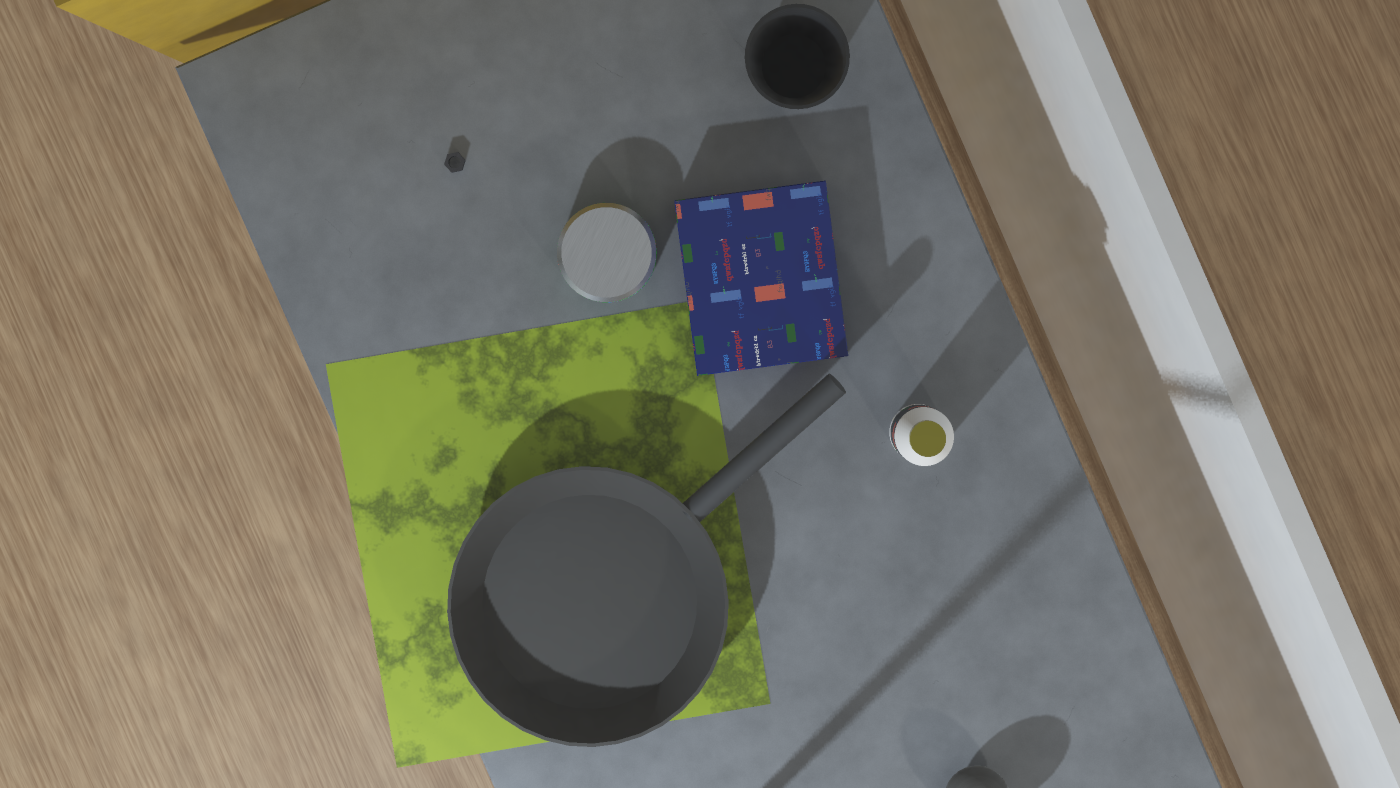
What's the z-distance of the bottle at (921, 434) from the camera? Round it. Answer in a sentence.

It's about 243 cm away.

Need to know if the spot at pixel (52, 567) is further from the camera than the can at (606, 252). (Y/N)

Y.

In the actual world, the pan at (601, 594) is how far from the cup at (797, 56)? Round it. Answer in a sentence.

I'd say 49 cm.

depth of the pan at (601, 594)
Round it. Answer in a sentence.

It's about 255 cm away.

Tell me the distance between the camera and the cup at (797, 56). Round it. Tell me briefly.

Approximately 253 cm.

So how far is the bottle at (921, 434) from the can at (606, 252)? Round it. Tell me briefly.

Straight line: 32 cm.

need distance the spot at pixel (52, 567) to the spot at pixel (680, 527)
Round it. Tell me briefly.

About 114 cm.

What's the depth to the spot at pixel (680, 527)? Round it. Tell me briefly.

About 253 cm.

